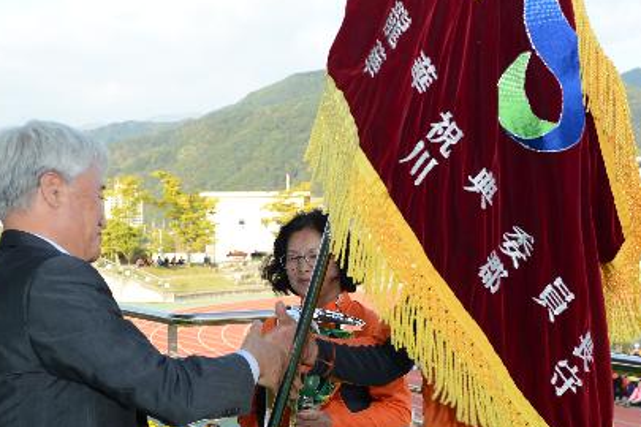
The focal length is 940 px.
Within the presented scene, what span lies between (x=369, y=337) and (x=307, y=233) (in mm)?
361

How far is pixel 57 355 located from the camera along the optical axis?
1537 mm

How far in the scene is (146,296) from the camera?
51.8 meters

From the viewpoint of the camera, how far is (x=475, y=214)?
5.55 ft

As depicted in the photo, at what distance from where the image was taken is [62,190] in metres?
1.67

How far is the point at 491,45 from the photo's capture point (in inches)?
67.5

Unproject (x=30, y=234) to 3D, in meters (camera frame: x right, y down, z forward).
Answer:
(-0.51, 0.04, 1.66)

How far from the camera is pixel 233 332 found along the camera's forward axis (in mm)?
39281

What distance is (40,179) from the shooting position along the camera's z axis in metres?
1.66

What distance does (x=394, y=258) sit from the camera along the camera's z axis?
1.69m

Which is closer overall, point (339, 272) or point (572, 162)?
point (572, 162)

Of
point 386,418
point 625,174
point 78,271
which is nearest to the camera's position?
point 78,271

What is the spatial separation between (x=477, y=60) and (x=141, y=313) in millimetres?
3137

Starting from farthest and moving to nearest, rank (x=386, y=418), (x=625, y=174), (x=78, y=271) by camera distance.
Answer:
(x=386, y=418) → (x=625, y=174) → (x=78, y=271)

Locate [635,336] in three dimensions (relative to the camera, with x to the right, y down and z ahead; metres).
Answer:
(0.71, 0.28, 2.13)

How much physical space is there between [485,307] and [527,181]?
0.24m

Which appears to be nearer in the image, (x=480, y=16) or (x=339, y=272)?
(x=480, y=16)

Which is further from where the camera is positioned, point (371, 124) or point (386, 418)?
point (386, 418)

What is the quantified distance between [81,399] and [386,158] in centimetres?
69

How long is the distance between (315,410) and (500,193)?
97cm

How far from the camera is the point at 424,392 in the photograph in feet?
6.24

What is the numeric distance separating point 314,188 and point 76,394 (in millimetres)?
575

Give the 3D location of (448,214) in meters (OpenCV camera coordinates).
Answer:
(0.23, 0.00, 1.70)
